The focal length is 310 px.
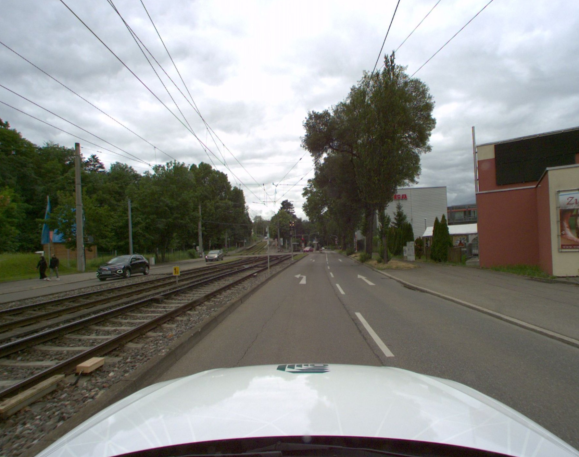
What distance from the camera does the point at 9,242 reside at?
2079 centimetres

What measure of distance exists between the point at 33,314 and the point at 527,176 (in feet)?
72.8

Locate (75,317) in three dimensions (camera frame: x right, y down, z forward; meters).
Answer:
(-4.88, 2.03, 7.26)

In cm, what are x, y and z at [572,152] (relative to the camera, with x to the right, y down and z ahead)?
(1459, -383, 1598)

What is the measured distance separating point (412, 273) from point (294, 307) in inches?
408

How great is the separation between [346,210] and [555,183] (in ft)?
112

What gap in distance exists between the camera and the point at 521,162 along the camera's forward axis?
56.2 feet

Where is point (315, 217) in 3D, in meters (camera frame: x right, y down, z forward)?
(5.54, -2.07, 65.81)

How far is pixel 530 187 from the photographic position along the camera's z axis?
15.0 metres

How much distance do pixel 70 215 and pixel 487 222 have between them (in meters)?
32.4

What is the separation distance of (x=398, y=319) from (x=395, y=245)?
99.1 feet

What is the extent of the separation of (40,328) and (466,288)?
11.6 metres

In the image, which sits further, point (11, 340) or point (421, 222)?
point (421, 222)

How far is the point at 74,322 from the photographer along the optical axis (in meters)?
7.04

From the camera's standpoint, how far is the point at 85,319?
6904 millimetres

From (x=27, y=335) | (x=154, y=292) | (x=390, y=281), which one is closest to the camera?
(x=27, y=335)

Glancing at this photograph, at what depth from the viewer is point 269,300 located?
916 cm

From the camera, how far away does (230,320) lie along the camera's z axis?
672cm

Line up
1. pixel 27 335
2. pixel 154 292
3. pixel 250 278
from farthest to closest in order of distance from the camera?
pixel 250 278, pixel 154 292, pixel 27 335

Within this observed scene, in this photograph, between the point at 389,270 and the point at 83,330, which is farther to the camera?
the point at 389,270

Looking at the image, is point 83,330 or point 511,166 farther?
point 511,166

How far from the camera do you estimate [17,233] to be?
19570 millimetres

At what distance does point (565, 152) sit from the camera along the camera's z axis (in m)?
16.1
